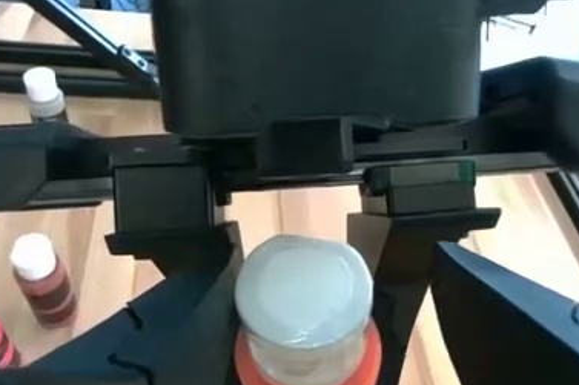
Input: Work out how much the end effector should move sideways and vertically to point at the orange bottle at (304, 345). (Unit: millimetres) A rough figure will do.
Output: 9mm left and 6mm down
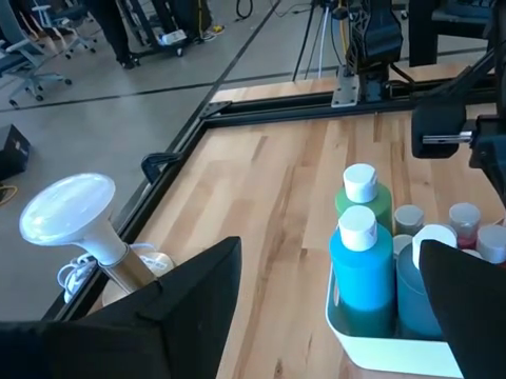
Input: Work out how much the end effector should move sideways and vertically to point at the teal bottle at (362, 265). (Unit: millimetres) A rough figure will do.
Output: 35mm right and 80mm down
